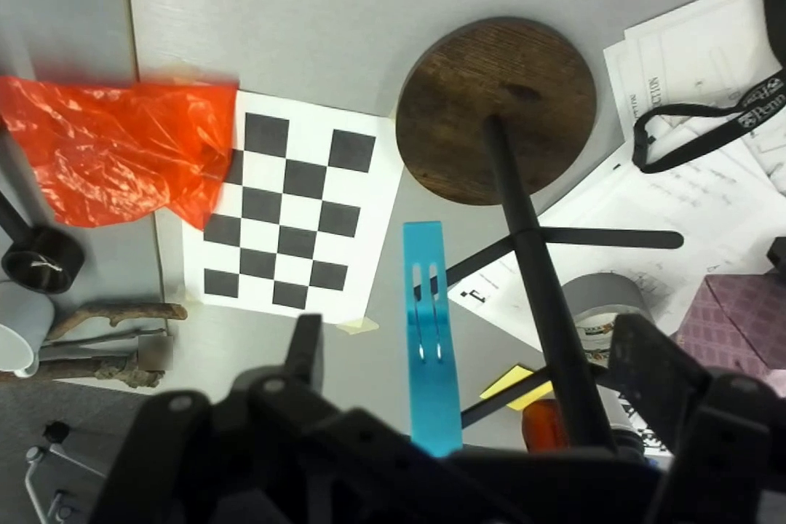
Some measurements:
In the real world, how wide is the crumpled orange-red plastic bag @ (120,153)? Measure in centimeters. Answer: 18.6 centimeters.
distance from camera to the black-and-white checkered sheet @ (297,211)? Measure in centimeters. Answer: 55.1 centimeters.
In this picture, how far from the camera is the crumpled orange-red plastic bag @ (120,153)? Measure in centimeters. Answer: 49.3 centimeters.
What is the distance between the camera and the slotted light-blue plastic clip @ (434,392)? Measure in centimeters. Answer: 24.5 centimeters.
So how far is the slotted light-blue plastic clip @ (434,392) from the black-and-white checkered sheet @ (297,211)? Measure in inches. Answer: 13.5 inches.
